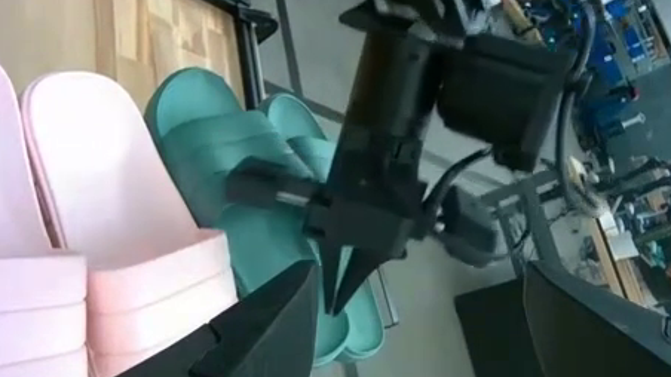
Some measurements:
For my depth test, please say which of the spot at pixel (530, 193) and the spot at pixel (555, 88) is the farther object.
A: the spot at pixel (530, 193)
B: the spot at pixel (555, 88)
=> A
What's the distance to the spot at pixel (659, 278) from the camera position?
A: 617.3 centimeters
B: 1355.6 centimeters
C: 281.1 centimeters
D: 2977.1 centimeters
=> C
The spot at pixel (466, 107) — depth?
A: 29.3 centimeters
B: 15.2 centimeters
C: 7.9 centimeters
D: 4.1 centimeters
=> A
What's the depth of the spot at pixel (291, 204) in this frame?
A: 34.3 centimeters
B: 16.0 centimeters
C: 73.2 centimeters
D: 7.5 centimeters
=> A
Measure how far the spot at pixel (555, 88) and the spot at pixel (233, 172) are from each other.
A: 6.8 centimeters
B: 22.0 centimeters
C: 12.2 centimeters
=> B
